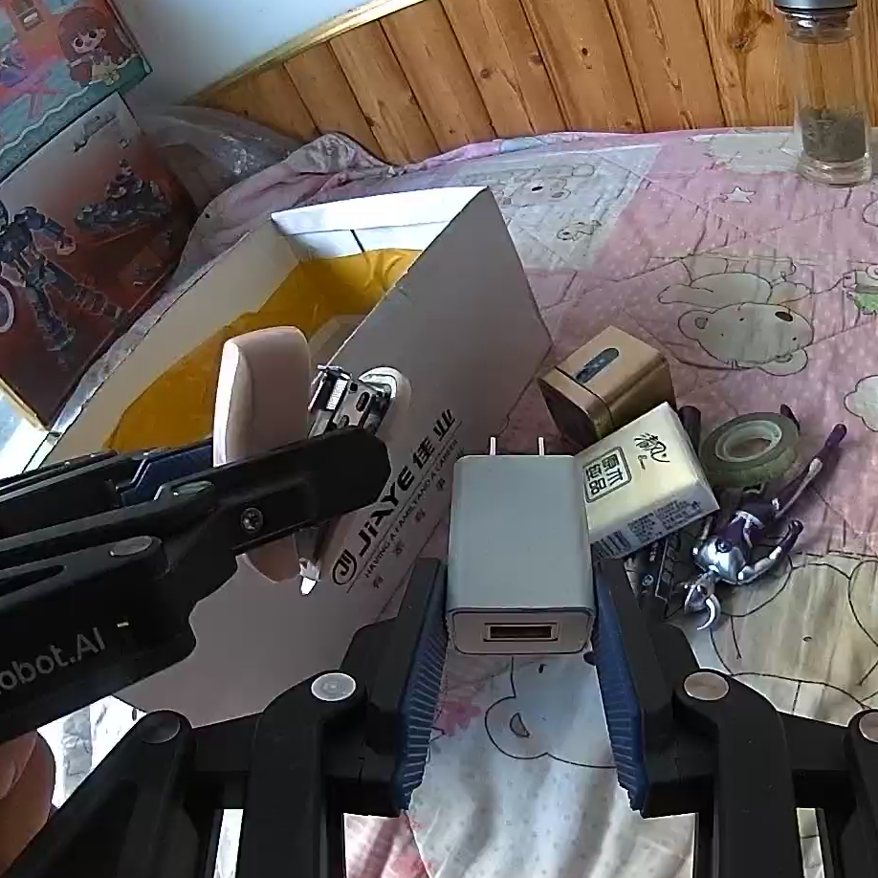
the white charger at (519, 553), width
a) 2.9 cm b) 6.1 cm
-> a) 2.9 cm
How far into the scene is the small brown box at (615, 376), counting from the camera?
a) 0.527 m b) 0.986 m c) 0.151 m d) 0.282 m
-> d) 0.282 m
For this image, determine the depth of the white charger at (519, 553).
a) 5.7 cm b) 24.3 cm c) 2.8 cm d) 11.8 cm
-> d) 11.8 cm
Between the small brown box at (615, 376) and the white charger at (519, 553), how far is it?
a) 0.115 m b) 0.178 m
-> b) 0.178 m
